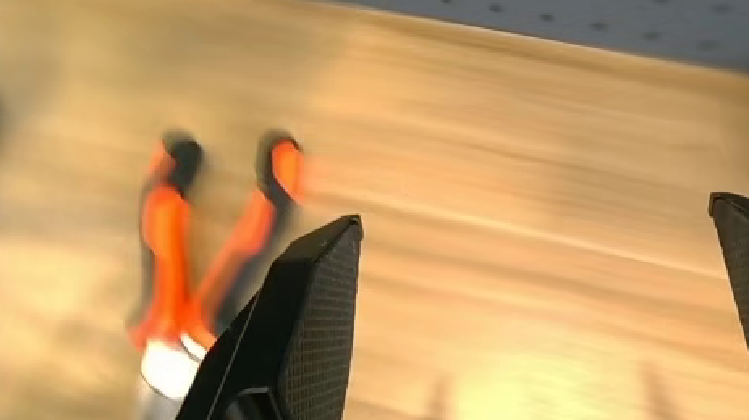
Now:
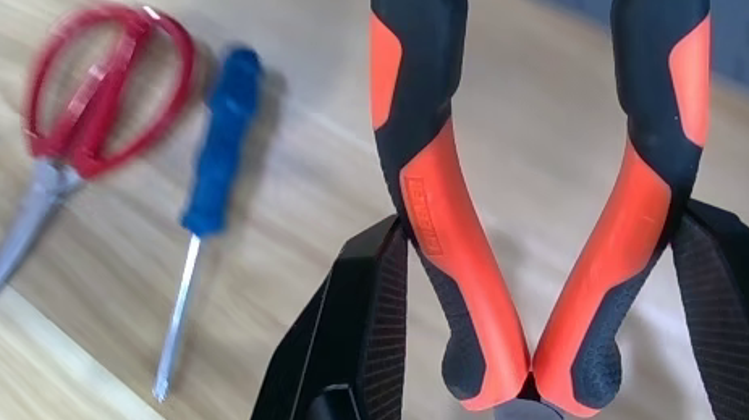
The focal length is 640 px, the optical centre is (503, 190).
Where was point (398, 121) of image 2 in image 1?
moved
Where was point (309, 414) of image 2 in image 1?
on the gripper
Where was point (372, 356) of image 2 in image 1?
on the gripper
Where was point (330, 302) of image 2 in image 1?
on the gripper
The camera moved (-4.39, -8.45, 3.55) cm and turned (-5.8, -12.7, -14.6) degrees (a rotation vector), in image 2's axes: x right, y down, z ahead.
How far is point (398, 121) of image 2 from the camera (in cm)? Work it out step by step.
Same point in image 1: it moved, so can't triangulate
Depth ≈ 11.2 cm
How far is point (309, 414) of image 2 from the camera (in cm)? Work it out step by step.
Same point in image 1: it moves with the camera, so can't triangulate
Depth ≈ 8.0 cm
